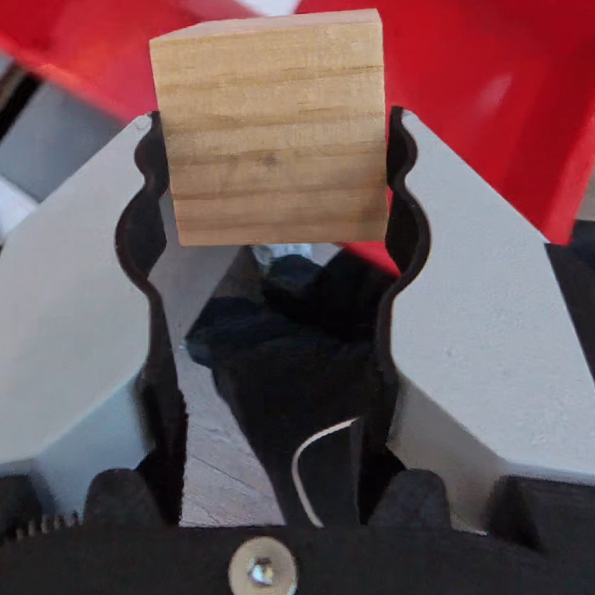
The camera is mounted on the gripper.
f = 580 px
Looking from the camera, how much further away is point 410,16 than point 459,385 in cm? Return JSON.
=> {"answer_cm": 24.7}
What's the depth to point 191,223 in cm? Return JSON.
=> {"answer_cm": 14.2}
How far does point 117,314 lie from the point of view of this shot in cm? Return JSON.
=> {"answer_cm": 8.2}
